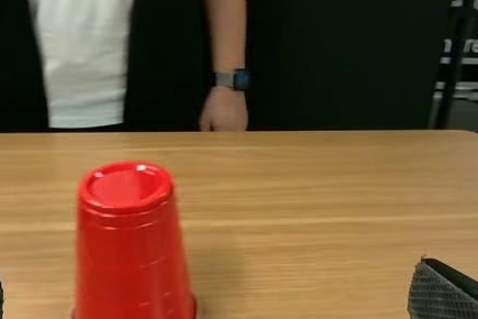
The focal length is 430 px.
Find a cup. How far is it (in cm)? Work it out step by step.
Location: (135, 310)
Opposite edges: (77, 265), (186, 265)
Span in the image = 186 − 77 = 109 px
Actual span ≈ 7.3 cm
Depth = focal length × actual span / span in the image = 430 × 7.3 / 109 = 28.8 cm
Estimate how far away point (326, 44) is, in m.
0.942
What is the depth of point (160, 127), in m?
0.720
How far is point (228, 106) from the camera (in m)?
0.704
